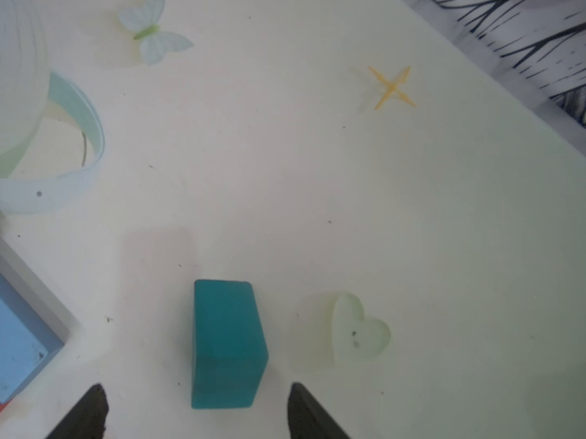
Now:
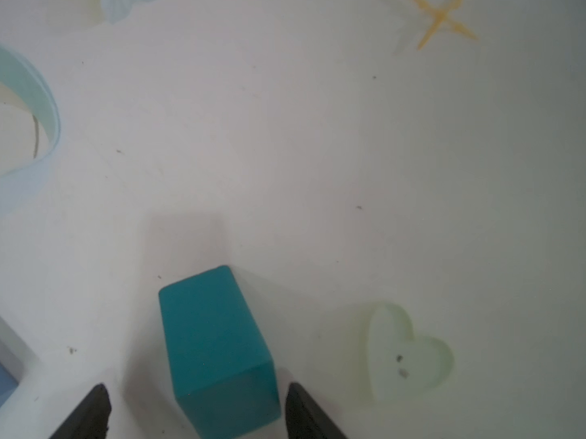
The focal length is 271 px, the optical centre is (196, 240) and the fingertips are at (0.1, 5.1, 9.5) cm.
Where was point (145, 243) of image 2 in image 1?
[170, 240]
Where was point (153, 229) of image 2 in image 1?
[176, 229]
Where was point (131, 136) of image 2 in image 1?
[161, 155]
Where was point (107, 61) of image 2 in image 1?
[144, 95]
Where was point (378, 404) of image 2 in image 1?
[337, 365]
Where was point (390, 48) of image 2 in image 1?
[355, 107]
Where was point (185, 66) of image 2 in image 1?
[205, 105]
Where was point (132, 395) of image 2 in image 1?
[156, 355]
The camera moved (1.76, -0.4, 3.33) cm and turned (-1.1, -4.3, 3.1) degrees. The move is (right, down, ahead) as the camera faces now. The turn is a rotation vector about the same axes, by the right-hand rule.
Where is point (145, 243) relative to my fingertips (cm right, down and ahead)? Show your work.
Same point in image 1: (170, 240)
Lens distortion: small
Without the rotation = (170, 240) rotated by (1.1, 4.3, -3.1) degrees = (190, 236)
Disparity in x = 190 - 145 = 45 px
Pixels from centre = 190 - 196 = -6 px
Depth = (focal length × move right - pixels from centre × move ahead) / disparity = (271 × 1.76 - (-6) × 3.33) / 45 = (476.96 - (-19.98)) / 45 = 496.94 / 45 = 11.0 cm
Right of the camera = (x - centre x) × depth / focal length = (145 - 196) × 11.0 / 271 = -2.1 cm
Down from the camera = (y - centre y) × depth / focal length = (243 - 240) × 11.0 / 271 = 0.1 cm
From the fingertips = (right, down, depth) - fingertips = (-2.1, 0.1, 11.0) - (0.1, 5.1, 9.5) = (-2.2, -5.0, 1.5) cm
Between the fingers? no
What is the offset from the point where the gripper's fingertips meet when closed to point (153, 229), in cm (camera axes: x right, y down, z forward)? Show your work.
Same point in image 1: (176, 229)
Lens distortion: small
Without the rotation = (176, 229) rotated by (1.1, 4.3, -3.1) degrees = (196, 224)
Disparity in x = 196 - 153 = 43 px
Pixels from centre = 196 - 196 = 0 px
Depth = (focal length × move right - pixels from centre × move ahead) / disparity = (271 × 1.76 - 0 × 3.33) / 43 = (476.96 - 0) / 43 = 476.96 / 43 = 11.1 cm
Right of the camera = (x - centre x) × depth / focal length = (153 - 196) × 11.1 / 271 = -1.8 cm
Down from the camera = (y - centre y) × depth / focal length = (229 - 240) × 11.1 / 271 = -0.5 cm
From the fingertips = (right, down, depth) - fingertips = (-1.8, -0.5, 11.1) - (0.1, 5.1, 9.5) = (-1.9, -5.6, 1.6) cm
Between the fingers? no
